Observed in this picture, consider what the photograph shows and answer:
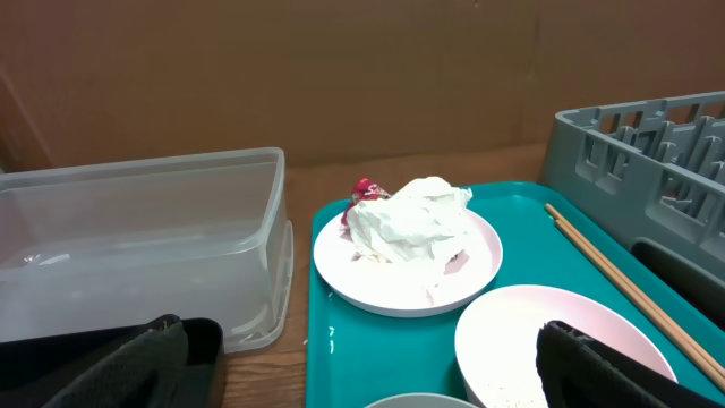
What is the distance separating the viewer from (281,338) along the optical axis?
11.90 inches

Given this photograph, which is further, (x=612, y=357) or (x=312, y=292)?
(x=312, y=292)

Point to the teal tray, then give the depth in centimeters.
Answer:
(335,354), 28.3 centimeters

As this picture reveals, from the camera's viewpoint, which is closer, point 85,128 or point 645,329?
point 645,329

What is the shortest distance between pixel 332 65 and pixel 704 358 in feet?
1.683

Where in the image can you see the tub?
(33, 260)

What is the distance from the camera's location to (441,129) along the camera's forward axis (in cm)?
60.7

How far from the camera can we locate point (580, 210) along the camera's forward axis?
417 millimetres

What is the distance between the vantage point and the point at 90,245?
0.416 metres

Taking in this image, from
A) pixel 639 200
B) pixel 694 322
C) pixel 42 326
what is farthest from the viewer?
pixel 639 200

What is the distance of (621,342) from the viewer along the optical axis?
229mm

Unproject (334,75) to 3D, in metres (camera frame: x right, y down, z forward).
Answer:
(-0.044, -0.195, 0.552)

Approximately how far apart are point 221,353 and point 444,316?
0.573ft

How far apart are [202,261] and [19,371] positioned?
0.523ft

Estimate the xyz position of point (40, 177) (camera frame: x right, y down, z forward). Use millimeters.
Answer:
(-339, -29, 382)

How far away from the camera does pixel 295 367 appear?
276 millimetres

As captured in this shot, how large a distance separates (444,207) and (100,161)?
568mm

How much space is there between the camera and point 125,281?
23.6cm

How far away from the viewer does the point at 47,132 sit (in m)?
0.571
